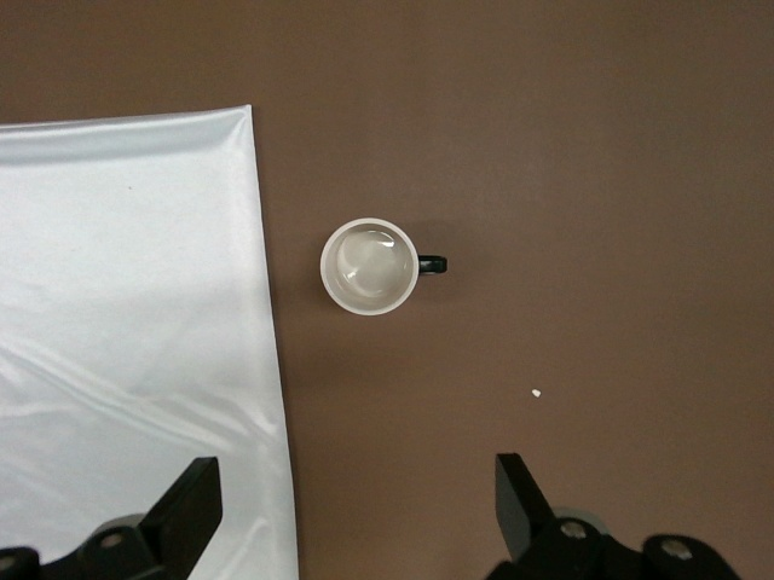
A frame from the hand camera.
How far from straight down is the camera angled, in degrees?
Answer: 7°.
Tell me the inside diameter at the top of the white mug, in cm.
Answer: 8.7 cm.
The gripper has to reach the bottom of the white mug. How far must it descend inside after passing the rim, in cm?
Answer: 8.0 cm.
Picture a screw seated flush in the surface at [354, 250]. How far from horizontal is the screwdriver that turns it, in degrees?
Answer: 84°.
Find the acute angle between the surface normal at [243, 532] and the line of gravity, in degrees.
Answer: 1°.
